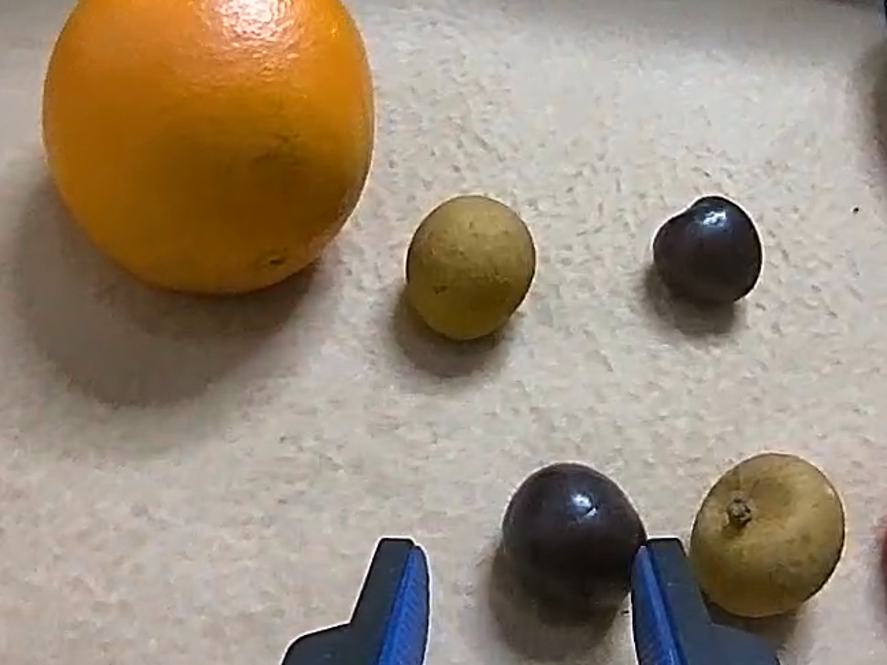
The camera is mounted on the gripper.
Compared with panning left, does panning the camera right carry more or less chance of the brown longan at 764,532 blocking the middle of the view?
more
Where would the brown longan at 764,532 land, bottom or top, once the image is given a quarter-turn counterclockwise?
top
